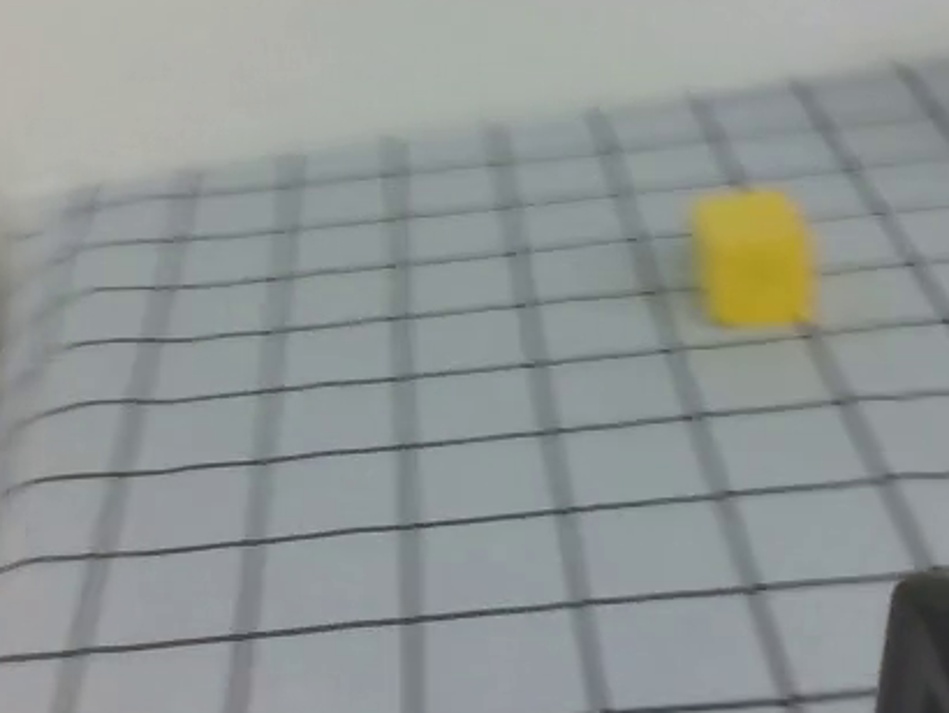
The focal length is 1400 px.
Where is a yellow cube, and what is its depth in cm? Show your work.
Location: (753, 246)
Endpoints: (750, 193), (756, 322)
Apparent size = √((756 − 750)² + (322 − 193)²) = 129 px
Actual size ≈ 4.8 cm
Distance from the camera = focal length × actual size / apparent size = 1400 × 4.8 / 129 = 52.1 cm
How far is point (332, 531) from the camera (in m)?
0.449
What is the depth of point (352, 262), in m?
0.597
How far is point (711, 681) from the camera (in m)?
0.379
